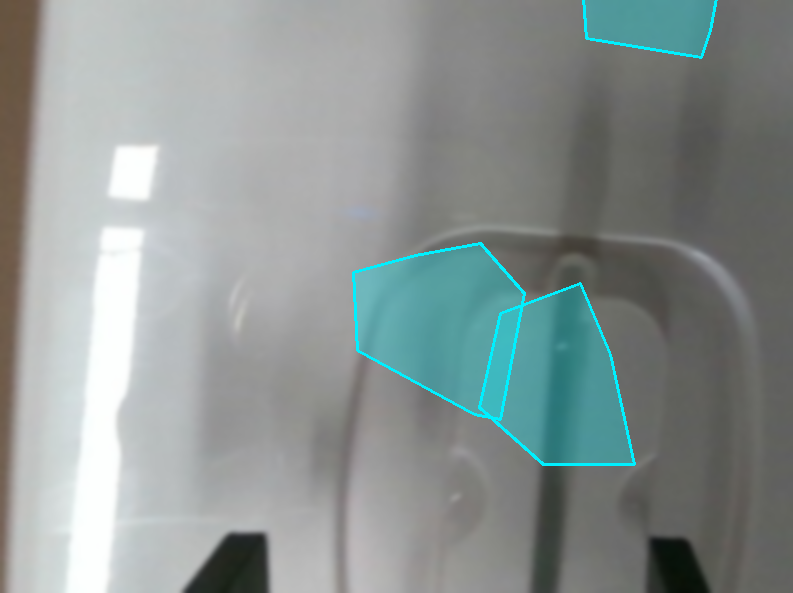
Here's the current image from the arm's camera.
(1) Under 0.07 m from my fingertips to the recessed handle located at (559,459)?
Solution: yes
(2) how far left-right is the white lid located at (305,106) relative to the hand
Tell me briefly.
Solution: From here, 0.035 m to the left.
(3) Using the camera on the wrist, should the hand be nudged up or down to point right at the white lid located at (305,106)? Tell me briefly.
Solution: Up from the camera's view.
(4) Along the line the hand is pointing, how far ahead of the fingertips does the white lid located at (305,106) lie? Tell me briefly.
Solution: About 0.033 m.
